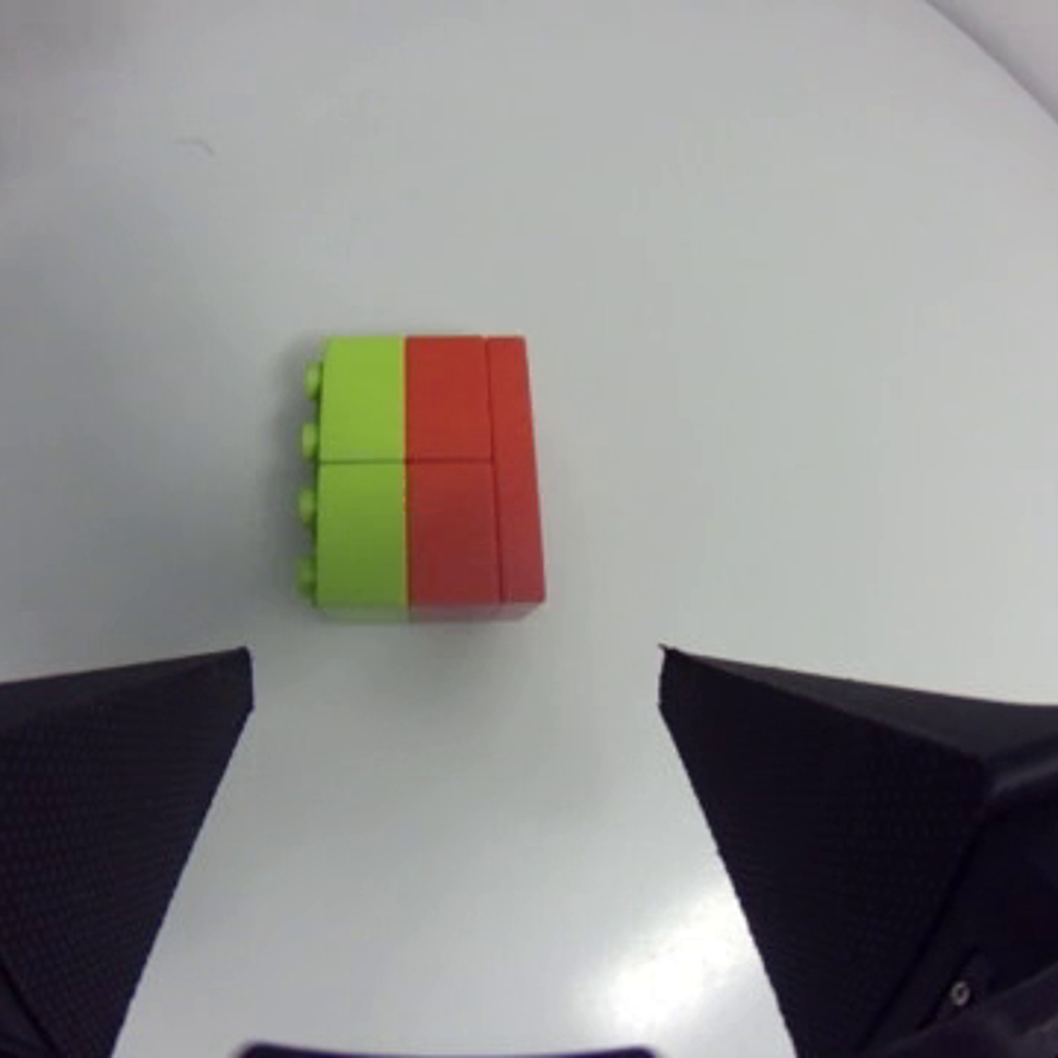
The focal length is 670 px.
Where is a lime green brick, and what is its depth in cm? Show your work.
Pixel: (357, 380)
Opposite edges: (318, 399), (404, 399)
Apparent size = 404 - 318 = 86 px
Real size ~ 1.9 cm
Distance from the camera = focal length * real size / apparent size = 670 * 1.9 / 86 = 14.8 cm
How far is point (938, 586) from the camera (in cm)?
17.7
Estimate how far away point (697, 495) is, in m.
0.180
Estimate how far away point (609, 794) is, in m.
0.154
